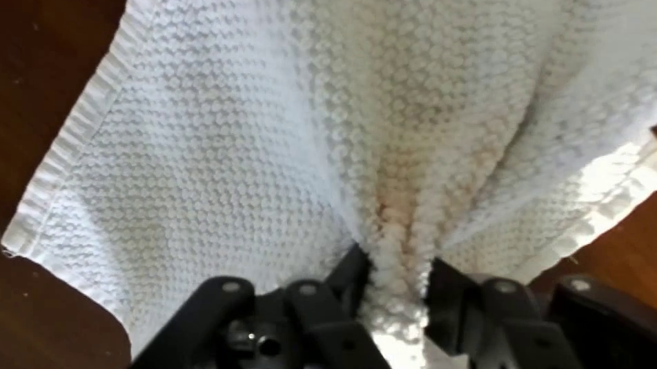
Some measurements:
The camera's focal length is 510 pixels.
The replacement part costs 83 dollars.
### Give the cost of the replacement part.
83 dollars

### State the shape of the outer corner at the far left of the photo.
Pointed, slightly rounded at the tip

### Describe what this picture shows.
A black robotic gripper pinches a white, textured knit cloth above a dark reddish-brown wooden surface.

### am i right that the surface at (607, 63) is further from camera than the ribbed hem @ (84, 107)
No.

